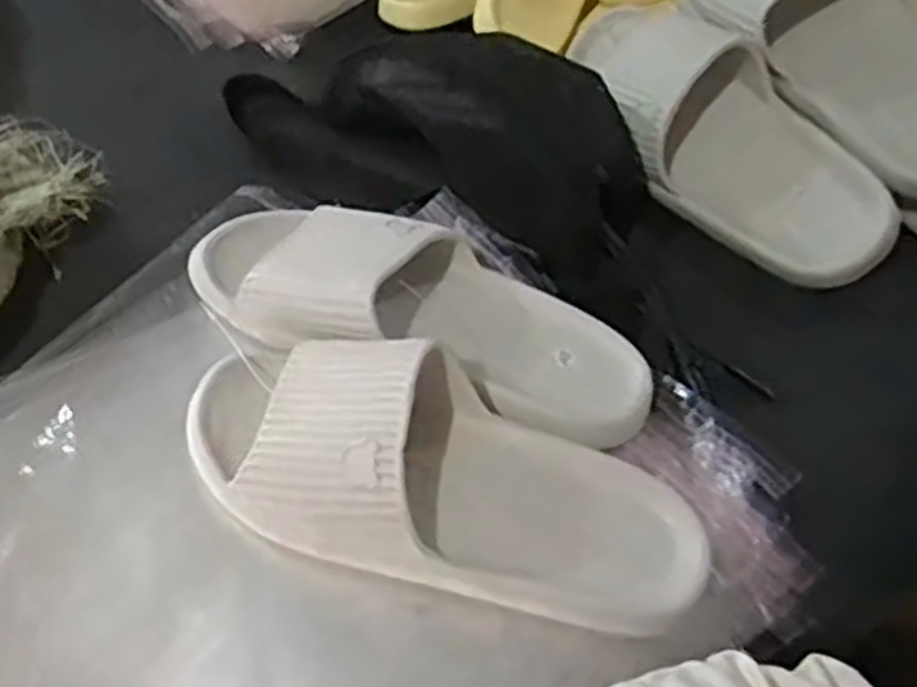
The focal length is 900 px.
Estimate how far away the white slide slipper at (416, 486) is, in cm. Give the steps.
Opposite edges: (188, 403), (706, 537)
Actual size parallel to the image plane ≈ 27.3 cm
Size in pixels = √((706 - 188)² + (537 - 403)²) = 535 px
Distance from the camera = focal length × actual size / size in pixels = 900 × 27.3 / 535 = 45.9 cm
